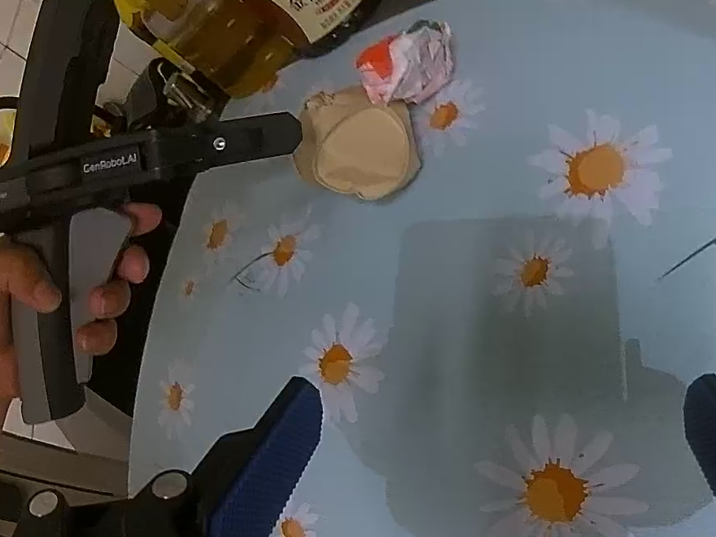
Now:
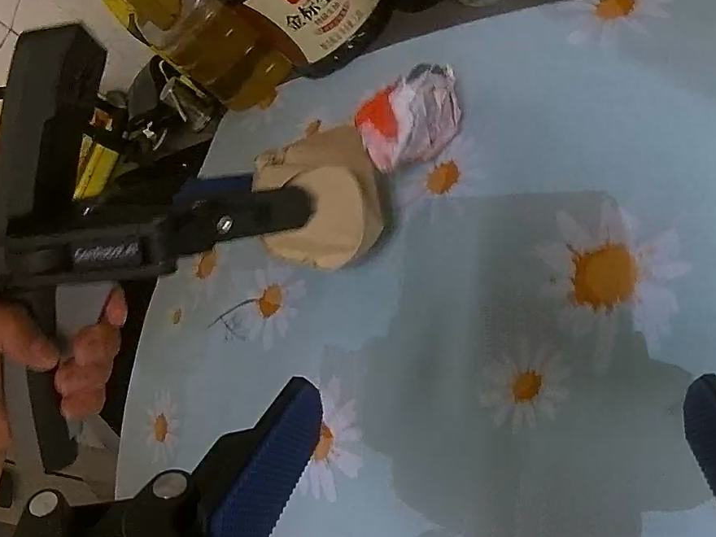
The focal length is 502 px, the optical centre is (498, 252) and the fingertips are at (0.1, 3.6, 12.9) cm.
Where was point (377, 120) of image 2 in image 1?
[376, 64]
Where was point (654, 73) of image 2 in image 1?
[623, 11]
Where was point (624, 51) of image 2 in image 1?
out of view
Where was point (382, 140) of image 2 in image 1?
[378, 80]
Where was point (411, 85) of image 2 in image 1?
[409, 36]
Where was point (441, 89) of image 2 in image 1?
[435, 42]
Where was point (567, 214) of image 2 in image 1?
[557, 126]
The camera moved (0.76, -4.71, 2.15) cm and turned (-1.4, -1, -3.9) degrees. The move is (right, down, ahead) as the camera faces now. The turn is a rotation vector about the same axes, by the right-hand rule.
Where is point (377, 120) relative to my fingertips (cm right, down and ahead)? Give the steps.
Same point in image 1: (376, 64)
Lens distortion: too large to triangulate
Depth: about 22.8 cm
Right of the camera: about -5.8 cm
Down from the camera: about -6.2 cm
Offset = (right, down, depth) - fingertips = (-5.8, -6.2, 22.8) - (0.1, 3.6, 12.9) = (-5.9, -9.8, 9.9) cm
Would the fingertips close on that exact spot? no
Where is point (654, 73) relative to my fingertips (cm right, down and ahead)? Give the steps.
Same point in image 1: (623, 11)
Lens distortion: too large to triangulate
Depth: about 21.7 cm
Right of the camera: about 7.3 cm
Down from the camera: about -8.4 cm
Offset = (right, down, depth) - fingertips = (7.3, -8.4, 21.7) - (0.1, 3.6, 12.9) = (7.2, -12.0, 8.8) cm
Would the fingertips close on that exact spot? no
